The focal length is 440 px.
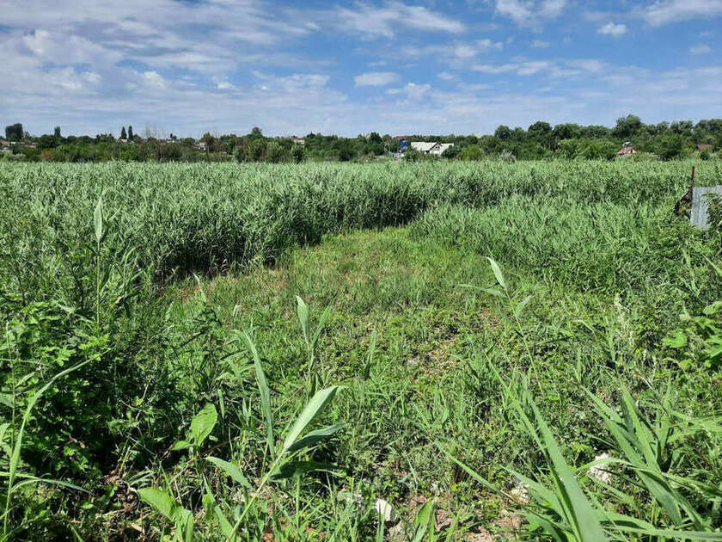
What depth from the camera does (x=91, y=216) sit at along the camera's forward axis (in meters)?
5.84

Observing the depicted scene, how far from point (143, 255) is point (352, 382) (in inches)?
154

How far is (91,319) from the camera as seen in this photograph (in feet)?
7.52

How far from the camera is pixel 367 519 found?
77.9 inches

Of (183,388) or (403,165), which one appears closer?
(183,388)

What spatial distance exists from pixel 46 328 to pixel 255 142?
3840 cm

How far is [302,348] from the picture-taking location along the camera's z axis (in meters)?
3.99

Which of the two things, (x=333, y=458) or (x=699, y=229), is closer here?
(x=333, y=458)

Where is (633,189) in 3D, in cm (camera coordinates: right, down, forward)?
(823, -245, 1327)

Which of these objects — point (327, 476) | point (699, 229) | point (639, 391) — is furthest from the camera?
point (699, 229)

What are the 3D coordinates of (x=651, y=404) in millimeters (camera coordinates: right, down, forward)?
(1406, 648, 2131)

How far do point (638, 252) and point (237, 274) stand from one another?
562 cm

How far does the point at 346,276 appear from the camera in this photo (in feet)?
21.8

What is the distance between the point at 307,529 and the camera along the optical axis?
1992 mm

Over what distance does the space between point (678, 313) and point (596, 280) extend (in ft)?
6.08

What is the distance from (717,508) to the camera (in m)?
1.50

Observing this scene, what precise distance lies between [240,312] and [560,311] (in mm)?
3560

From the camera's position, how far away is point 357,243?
902 cm

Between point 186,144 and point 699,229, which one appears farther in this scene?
point 186,144

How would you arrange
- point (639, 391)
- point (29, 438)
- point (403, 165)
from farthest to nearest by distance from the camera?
point (403, 165) > point (639, 391) > point (29, 438)

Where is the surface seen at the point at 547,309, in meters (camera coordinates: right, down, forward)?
(2.04, 0.42, 4.79)

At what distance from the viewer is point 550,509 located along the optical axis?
1.66m

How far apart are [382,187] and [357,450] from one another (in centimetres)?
972
